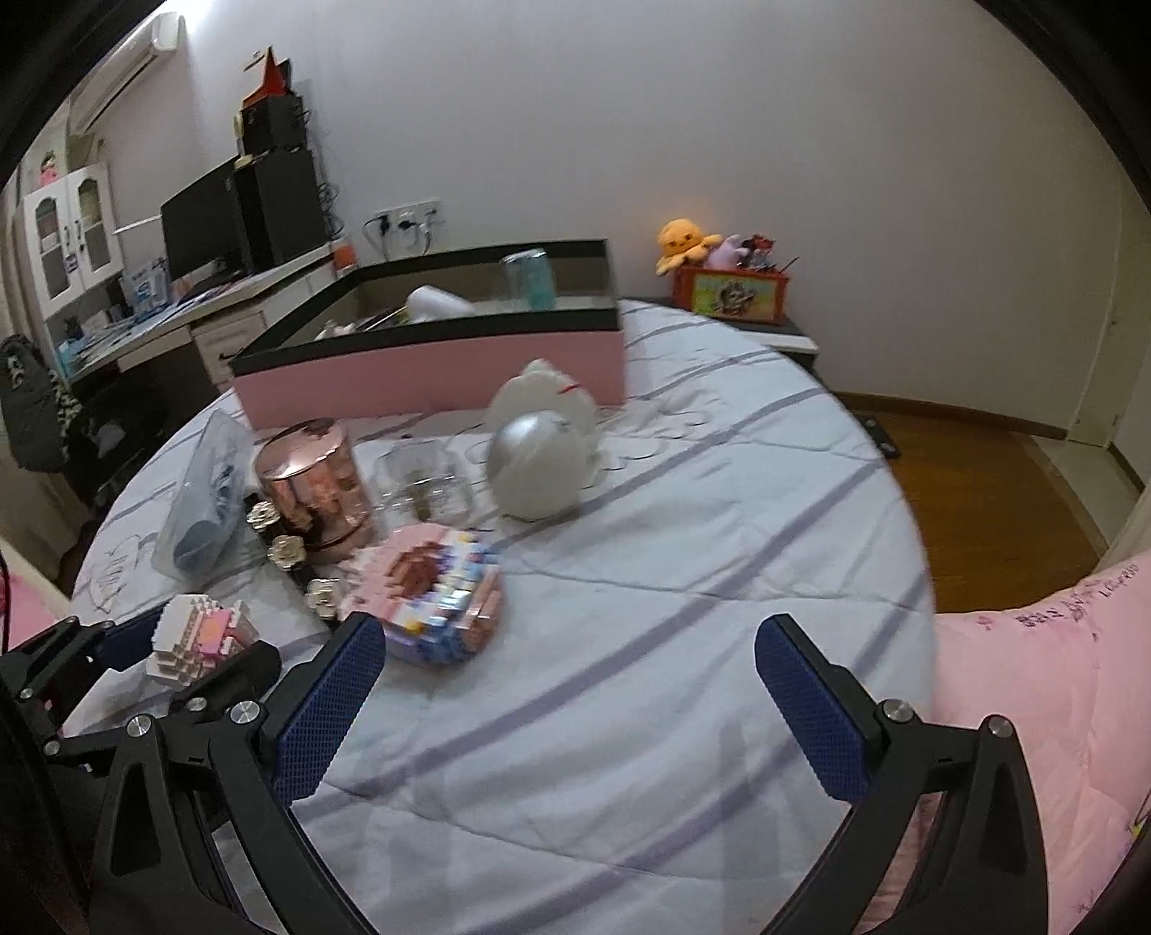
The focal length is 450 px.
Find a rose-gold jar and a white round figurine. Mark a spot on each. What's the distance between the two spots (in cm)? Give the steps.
Rose-gold jar: at (306, 469), depth ~ 15.0 cm
White round figurine: at (537, 459), depth ~ 16.6 cm
Offset across the image ~ 9.0 cm
Depth offset = 16.6 - 15.0 = 1.6 cm
Straight-line distance = sqrt(offset across the image**2 + depth offset**2) = sqrt(9.0**2 + 1.6**2) = 9.1 cm
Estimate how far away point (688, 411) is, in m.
0.24
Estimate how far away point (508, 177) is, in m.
1.07
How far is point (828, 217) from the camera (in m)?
1.04
